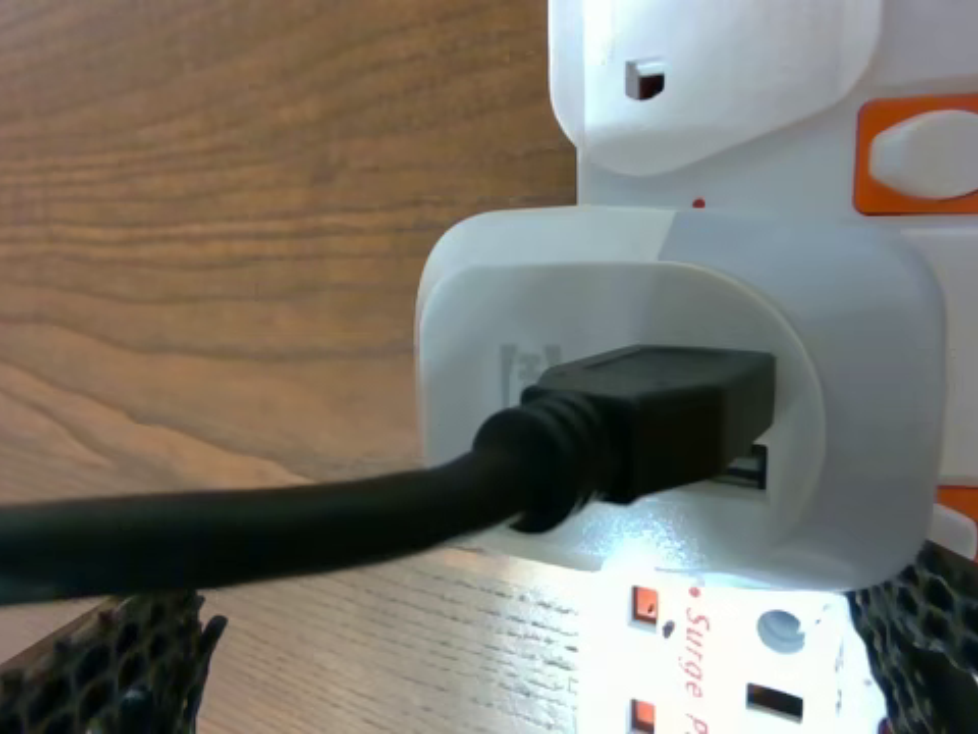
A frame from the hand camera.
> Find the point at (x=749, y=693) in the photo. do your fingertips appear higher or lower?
higher
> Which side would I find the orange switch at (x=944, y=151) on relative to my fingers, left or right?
right
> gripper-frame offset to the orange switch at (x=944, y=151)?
right: 2.3 inches, up: 2.4 inches, forward: 0.8 inches
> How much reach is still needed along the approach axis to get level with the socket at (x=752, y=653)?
0.3 inches
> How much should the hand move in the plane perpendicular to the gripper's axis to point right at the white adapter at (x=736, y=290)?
right: 1.0 inches, up: 1.9 inches
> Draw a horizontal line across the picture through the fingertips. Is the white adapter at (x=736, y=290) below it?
no
